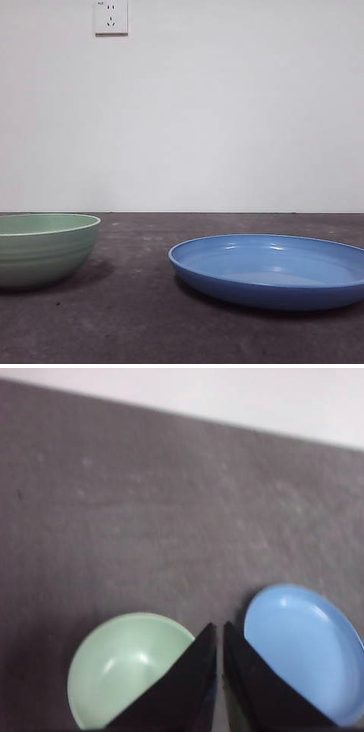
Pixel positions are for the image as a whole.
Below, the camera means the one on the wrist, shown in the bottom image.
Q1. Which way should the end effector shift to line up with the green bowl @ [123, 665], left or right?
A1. left

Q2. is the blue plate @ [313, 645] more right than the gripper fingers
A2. yes

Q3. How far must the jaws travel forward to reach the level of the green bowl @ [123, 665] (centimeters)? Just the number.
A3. 20.5

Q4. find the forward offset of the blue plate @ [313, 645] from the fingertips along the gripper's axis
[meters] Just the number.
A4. 0.319

